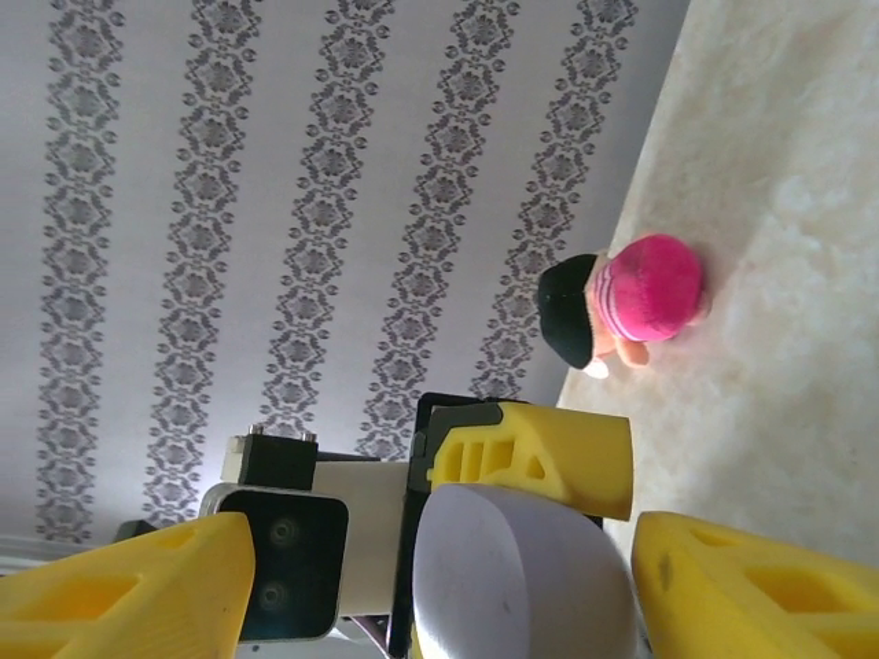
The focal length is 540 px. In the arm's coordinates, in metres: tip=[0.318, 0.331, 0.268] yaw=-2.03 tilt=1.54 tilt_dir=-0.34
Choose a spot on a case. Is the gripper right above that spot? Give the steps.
Case: at (522, 577)
Spot straight below the gripper: (490, 547)
Offset right in the picture ≈ 0.004 m
Offset up in the picture ≈ -0.008 m
Picture right, in the arm's axes = (cos(yaw), sin(yaw)) = (cos(-2.03), sin(-2.03)) = (-0.443, -0.896)
Picture up, in the arm's axes = (-sin(yaw), cos(yaw)) = (0.896, -0.443)
Move = offset right × picture right + offset up × picture up = 0.004 × (-0.443, -0.896) + (-0.008) × (0.896, -0.443) = (-0.009, 0.000) m
Goal = tip + move = (0.318, 0.331) + (-0.009, 0.000) = (0.309, 0.331) m
Distance to move = √((-0.009)² + 0.000²) = 0.009 m
Lined up (within 0.02 m)? 0.009 < 0.02, so yes
